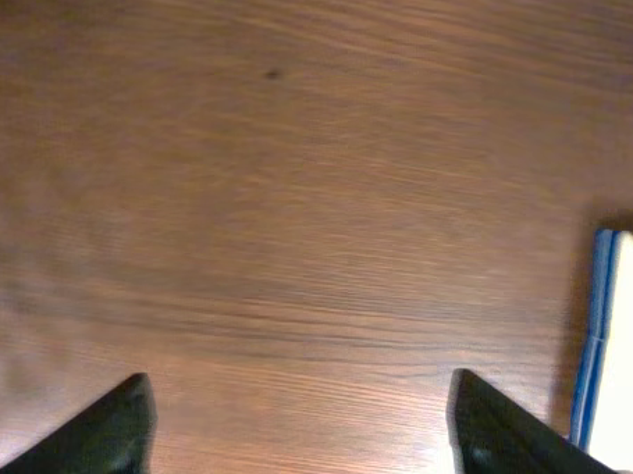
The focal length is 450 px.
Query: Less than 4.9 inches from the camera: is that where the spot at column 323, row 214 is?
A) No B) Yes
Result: A
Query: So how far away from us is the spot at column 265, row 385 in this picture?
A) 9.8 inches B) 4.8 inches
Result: A
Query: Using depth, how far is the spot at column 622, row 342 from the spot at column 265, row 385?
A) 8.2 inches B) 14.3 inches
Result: A
